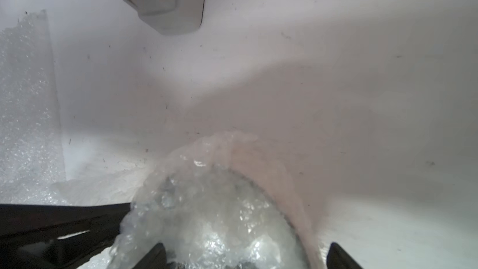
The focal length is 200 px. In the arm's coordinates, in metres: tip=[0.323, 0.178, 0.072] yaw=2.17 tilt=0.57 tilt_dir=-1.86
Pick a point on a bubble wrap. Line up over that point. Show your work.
Bubble wrap: at (15, 130)
Spot straight below the gripper: (277, 210)
Offset right in the image ≈ -0.407 m
Offset up in the image ≈ 0.060 m
Image right, in the arm's axes = (cos(yaw), sin(yaw)) = (cos(2.17), sin(2.17)) = (-0.564, 0.826)
Image up, in the arm's axes = (-sin(yaw), cos(yaw)) = (-0.826, -0.564)
Move = offset right × image right + offset up × image up = -0.407 × (-0.564, 0.826) + 0.060 × (-0.826, -0.564) = (0.180, -0.370) m
New position = tip + move = (0.323, 0.178) + (0.180, -0.370) = (0.503, -0.192) m
Length of the move = √(0.180² + (-0.370)²) = 0.411 m
Lined up before the move (within 0.02 m)? 0.411 ≥ 0.02, so no
